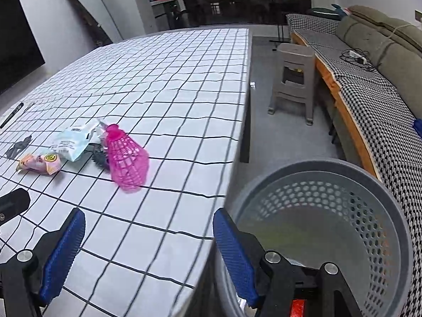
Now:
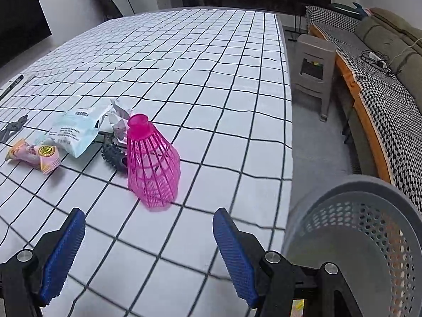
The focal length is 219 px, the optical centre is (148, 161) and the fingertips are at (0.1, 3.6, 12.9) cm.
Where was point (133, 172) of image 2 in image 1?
[112, 165]
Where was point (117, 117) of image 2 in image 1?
[102, 130]
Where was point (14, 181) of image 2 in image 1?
[24, 186]
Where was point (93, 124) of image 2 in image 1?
[85, 136]
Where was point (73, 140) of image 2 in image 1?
[70, 149]
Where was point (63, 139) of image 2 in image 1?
[62, 149]
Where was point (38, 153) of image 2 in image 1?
[44, 160]
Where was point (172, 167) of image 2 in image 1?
[140, 160]
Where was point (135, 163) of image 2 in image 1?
[113, 159]
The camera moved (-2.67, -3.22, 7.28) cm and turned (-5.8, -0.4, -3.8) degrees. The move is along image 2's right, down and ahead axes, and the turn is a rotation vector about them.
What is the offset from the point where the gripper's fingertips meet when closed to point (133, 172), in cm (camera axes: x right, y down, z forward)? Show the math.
Match in image 1: (112, 165)
Lens distortion: small
Without the rotation = (112, 165) rotated by (5.8, 0.4, 3.8) degrees = (114, 140)
Parallax in y = 140 − 172 = -32 px
Pixels from centre = 140 − 161 = -21 px
Depth = (focal length × move down − pixels from centre × move ahead) / parallax = (219 × (-3.22) − (-21) × 7.28) / (-32) = (-705.18 − (-152.88)) / (-32) = -552.3 / (-32) = 17.3 cm
Right of the camera = (x − centre x) × depth / focal length = (133 − 148) × 17.3 / 219 = -1.2 cm
Down from the camera = (y − centre y) × depth / focal length = (172 − 161) × 17.3 / 219 = 0.9 cm
From the fingertips = (right, down, depth) − fingertips = (-1.2, 0.9, 17.3) − (0.1, 3.6, 12.9) = (-1.3, -2.7, 4.4) cm
If I closed now, would that point be between the fingertips? no
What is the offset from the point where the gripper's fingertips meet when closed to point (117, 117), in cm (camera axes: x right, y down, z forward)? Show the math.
Match in image 1: (102, 130)
Lens distortion: small
Without the rotation = (102, 130) rotated by (5.8, 0.4, 3.8) degrees = (106, 104)
Parallax in y = 104 − 117 = -13 px
Pixels from centre = 104 − 161 = -57 px
Depth = (focal length × move down − pixels from centre × move ahead) / parallax = (219 × (-3.22) − (-57) × 7.28) / (-13) = (-705.18 − (-414.96)) / (-13) = -290.22 / (-13) = 22.3 cm
Right of the camera = (x − centre x) × depth / focal length = (117 − 148) × 22.3 / 219 = -3.2 cm
Down from the camera = (y − centre y) × depth / focal length = (117 − 161) × 22.3 / 219 = -4.5 cm
From the fingertips = (right, down, depth) − fingertips = (-3.2, -4.5, 22.3) − (0.1, 3.6, 12.9) = (-3.3, -8.1, 9.4) cm
If I closed now, would that point be between the fingertips? no
